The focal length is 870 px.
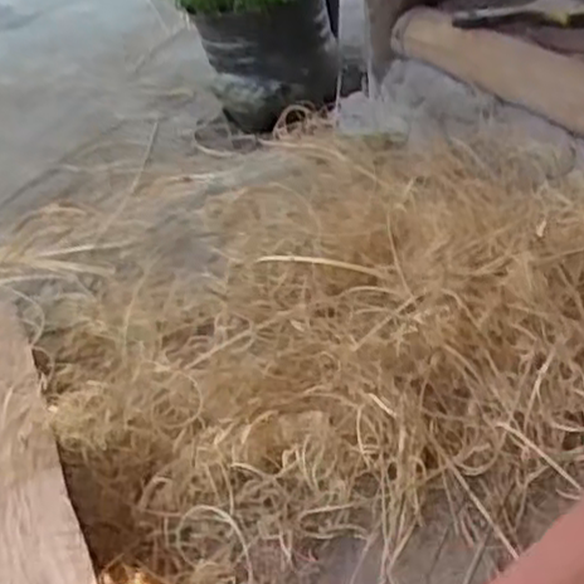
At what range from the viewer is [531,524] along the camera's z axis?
71.7 centimetres

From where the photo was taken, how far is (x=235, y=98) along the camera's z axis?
1.46m

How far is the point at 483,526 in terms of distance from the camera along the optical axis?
2.390 ft

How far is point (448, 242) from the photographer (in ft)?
2.87

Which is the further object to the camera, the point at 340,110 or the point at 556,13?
the point at 340,110

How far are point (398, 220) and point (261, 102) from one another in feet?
1.97

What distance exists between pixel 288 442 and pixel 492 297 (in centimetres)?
23.8

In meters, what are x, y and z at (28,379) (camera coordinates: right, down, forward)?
(-0.249, 0.083, 0.839)

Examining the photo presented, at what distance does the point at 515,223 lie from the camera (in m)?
0.87

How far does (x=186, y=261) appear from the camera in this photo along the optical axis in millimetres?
1118

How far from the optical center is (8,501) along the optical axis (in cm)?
72.0

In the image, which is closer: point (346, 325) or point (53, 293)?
point (346, 325)

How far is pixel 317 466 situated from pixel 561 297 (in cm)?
27.9

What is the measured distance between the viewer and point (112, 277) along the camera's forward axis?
1074 millimetres

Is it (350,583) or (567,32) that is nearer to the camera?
(350,583)

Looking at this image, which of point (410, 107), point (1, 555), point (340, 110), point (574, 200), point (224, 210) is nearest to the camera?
point (1, 555)

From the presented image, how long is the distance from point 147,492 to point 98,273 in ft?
1.27

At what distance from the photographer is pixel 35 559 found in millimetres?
664

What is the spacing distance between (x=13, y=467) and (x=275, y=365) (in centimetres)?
26.4

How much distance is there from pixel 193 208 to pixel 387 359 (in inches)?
19.26

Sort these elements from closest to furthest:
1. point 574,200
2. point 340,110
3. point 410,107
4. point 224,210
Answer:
point 574,200 → point 224,210 → point 410,107 → point 340,110

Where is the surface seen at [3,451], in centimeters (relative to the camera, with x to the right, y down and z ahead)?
(-25.0, 13.9, 77.0)

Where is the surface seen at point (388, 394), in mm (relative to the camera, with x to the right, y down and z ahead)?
(91, 97, 816)
